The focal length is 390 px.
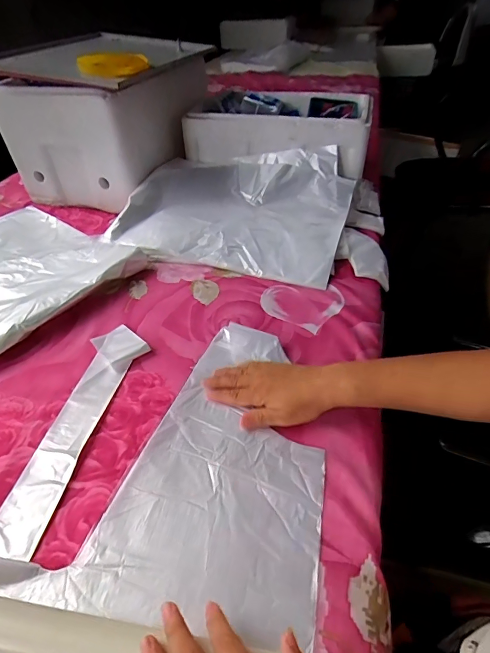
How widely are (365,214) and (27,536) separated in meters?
0.742

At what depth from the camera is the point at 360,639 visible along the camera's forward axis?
0.999 ft

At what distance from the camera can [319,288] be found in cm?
62.7

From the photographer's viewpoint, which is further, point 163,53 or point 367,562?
point 163,53

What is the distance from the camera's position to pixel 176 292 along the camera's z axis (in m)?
0.624

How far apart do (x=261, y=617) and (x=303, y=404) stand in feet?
0.635

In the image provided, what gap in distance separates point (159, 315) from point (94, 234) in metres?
0.268

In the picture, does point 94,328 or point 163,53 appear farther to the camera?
point 163,53

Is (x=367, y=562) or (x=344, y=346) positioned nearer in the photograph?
(x=367, y=562)

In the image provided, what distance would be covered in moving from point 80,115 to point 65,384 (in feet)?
1.592

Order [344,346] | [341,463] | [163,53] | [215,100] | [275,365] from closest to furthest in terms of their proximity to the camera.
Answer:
[341,463] < [275,365] < [344,346] < [215,100] < [163,53]

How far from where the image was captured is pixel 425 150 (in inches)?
76.02

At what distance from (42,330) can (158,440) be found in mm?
268

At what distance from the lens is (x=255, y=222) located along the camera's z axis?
0.719m

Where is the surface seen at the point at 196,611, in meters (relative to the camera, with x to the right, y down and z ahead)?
(-0.040, 0.234, 0.319)

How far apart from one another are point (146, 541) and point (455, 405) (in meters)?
0.324

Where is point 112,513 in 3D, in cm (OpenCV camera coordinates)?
(-12.8, 18.0, 37.5)

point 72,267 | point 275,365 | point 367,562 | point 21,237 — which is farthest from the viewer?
point 21,237

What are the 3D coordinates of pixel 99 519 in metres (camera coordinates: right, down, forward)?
(-0.140, 0.186, 0.374)

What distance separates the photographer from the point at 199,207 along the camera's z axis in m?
0.751

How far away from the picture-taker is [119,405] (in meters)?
0.471

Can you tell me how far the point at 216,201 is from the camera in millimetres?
771

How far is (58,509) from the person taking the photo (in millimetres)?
383
